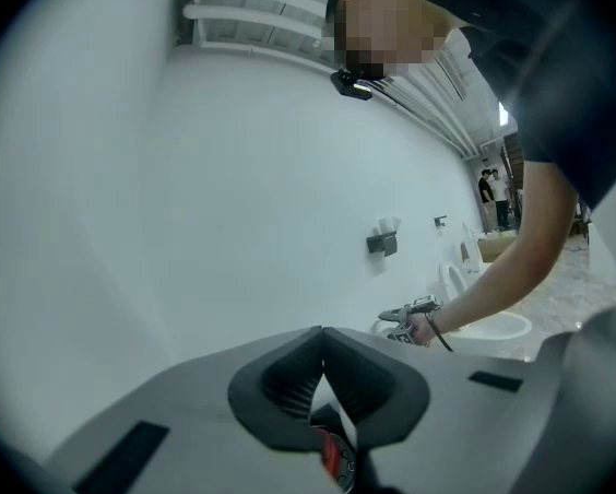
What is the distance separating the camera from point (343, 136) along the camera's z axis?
998 millimetres

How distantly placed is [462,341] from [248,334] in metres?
1.213

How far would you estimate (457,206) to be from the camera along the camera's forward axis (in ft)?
6.423

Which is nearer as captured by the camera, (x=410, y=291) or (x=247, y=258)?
(x=247, y=258)

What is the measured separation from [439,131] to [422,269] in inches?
112.93

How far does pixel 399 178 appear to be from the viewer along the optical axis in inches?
48.86

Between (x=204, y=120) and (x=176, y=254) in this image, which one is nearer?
(x=176, y=254)

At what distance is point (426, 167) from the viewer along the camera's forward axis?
1591mm

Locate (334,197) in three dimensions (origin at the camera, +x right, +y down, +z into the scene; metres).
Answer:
(0.147, -0.279, 0.890)

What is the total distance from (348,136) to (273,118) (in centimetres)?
55.0

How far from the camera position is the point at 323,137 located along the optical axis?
914mm

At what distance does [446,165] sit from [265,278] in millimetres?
3139

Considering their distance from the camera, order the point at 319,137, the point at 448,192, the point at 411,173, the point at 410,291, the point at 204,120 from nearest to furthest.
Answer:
the point at 204,120
the point at 319,137
the point at 410,291
the point at 411,173
the point at 448,192

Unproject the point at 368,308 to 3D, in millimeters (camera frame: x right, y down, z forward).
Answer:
(355, 368, 903)

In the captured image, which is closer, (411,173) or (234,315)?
(234,315)

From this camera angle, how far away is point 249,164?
694mm

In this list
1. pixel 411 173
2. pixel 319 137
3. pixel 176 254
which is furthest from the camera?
pixel 411 173

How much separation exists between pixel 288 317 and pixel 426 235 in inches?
56.38

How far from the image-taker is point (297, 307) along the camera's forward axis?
0.717 m

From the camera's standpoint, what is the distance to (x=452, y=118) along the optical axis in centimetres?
174.0

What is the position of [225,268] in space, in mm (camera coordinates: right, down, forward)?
(-319, 82, 606)

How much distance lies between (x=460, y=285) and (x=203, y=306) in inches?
60.05

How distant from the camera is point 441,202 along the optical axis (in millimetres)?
1650
